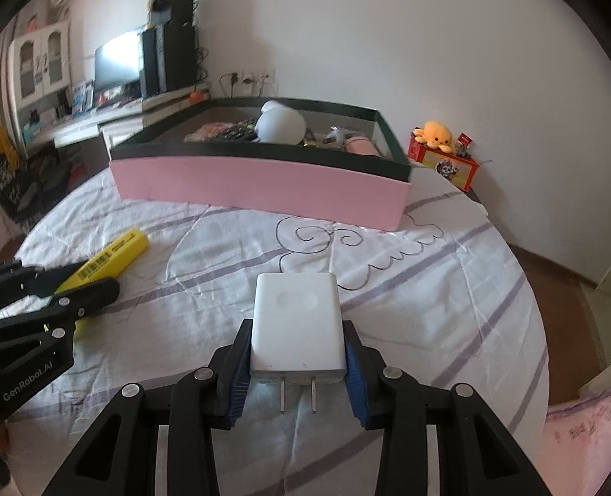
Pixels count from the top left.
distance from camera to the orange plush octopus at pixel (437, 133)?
The camera is 91.1 centimetres from the orange plush octopus at pixel (437, 133).

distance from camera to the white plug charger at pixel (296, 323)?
The camera is 9.9 centimetres from the white plug charger at pixel (296, 323).

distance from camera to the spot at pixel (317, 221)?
The camera is 19.7 centimetres from the spot at pixel (317, 221).

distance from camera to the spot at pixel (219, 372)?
The camera is 7.4 centimetres from the spot at pixel (219, 372).

